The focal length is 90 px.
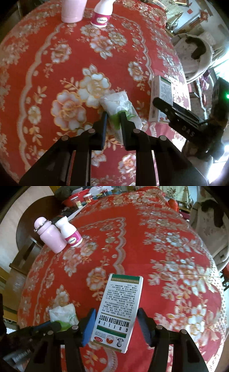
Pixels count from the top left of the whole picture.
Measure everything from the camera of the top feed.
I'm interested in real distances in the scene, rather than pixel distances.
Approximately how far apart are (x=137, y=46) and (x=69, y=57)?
188mm

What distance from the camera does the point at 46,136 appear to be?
97 millimetres

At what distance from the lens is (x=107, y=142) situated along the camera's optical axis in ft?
0.42

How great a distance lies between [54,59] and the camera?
0.433ft

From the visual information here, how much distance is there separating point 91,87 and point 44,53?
0.421ft

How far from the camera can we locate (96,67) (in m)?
0.16

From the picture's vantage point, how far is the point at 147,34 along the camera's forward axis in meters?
0.29

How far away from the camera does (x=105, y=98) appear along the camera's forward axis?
126mm

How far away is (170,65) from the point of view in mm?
274

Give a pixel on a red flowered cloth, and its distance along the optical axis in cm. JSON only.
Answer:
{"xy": [43, 60], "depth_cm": 12.3}

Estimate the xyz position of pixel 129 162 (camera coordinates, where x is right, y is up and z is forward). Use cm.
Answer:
(3.0, -13.4, 13.0)

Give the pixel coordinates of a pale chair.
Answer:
[193,57]

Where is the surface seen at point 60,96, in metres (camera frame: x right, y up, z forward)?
(-0.085, -0.004, 0.123)

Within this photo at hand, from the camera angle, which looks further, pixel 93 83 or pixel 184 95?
pixel 184 95

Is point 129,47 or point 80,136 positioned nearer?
point 80,136

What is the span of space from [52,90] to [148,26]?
1.577ft

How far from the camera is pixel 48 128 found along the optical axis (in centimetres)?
10.2

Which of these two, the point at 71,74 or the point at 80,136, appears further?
the point at 71,74

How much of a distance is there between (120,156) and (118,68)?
17.2 cm
